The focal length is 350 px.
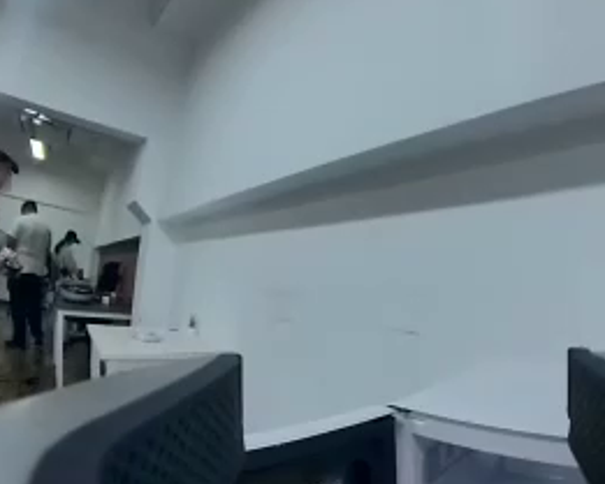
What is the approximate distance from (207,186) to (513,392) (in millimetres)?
1754

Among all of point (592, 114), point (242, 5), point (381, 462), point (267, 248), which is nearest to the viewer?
point (381, 462)

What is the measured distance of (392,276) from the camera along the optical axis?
3.215 ft

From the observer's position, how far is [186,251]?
2.49 meters

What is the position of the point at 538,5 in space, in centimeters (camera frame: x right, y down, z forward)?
(47.5, -50.1, 51.5)

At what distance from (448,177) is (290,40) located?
1001mm

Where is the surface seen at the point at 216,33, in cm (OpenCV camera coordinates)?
(-72.5, -153.9, 243.7)

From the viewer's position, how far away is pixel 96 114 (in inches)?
98.20

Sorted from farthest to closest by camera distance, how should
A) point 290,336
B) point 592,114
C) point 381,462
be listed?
point 290,336, point 592,114, point 381,462

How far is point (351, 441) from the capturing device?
0.34 meters

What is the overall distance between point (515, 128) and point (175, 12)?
9.340ft

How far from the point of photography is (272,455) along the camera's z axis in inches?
12.01

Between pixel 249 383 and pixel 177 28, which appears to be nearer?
pixel 249 383

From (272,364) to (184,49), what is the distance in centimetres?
273.8

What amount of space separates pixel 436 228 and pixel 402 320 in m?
0.28

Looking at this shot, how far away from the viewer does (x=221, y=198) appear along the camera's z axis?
1.69 m

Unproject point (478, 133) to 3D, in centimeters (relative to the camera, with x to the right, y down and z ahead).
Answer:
(40.0, -25.0, 70.7)

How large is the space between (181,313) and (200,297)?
352mm

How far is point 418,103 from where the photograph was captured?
0.77 meters

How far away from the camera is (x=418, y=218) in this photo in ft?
3.04

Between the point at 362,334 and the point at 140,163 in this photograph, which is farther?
the point at 140,163

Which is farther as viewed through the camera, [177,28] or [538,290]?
[177,28]

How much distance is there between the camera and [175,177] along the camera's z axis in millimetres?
2468
